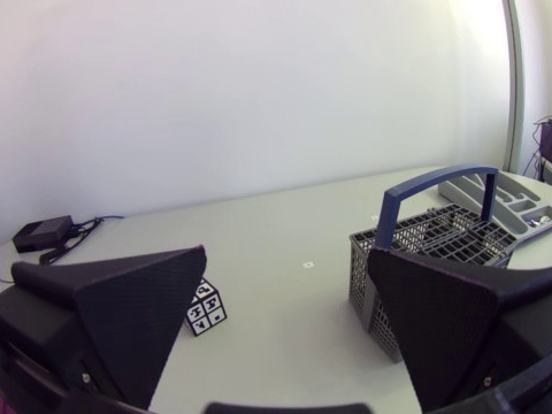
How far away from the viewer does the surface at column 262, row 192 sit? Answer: Around 0.818 m.
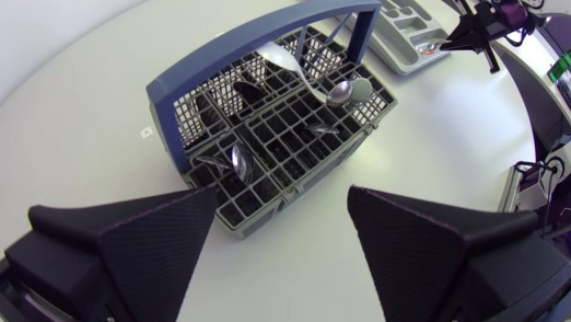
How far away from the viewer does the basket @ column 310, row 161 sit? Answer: Around 0.213 m.
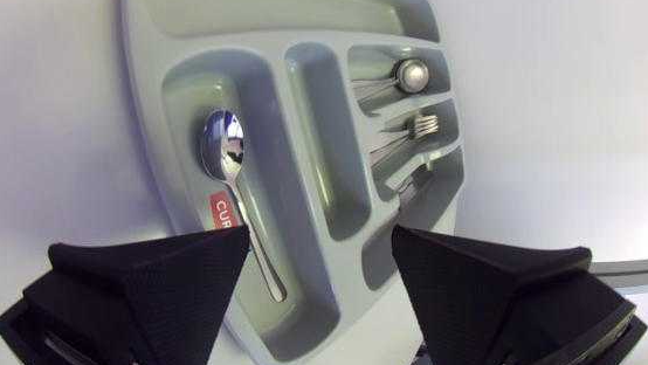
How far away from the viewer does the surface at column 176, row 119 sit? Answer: Around 0.123 m.
